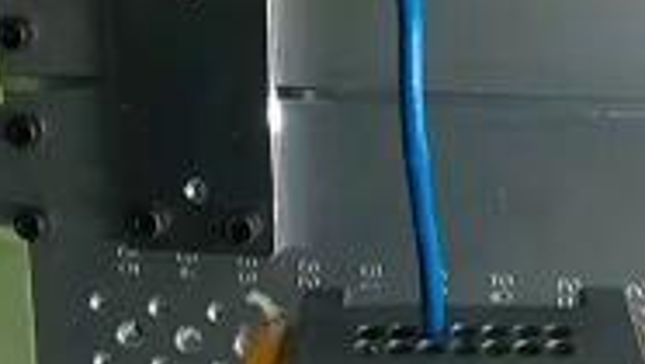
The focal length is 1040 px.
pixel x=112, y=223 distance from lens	13 in
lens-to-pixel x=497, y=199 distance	12 in
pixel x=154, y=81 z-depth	13 in
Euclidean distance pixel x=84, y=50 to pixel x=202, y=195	2 in
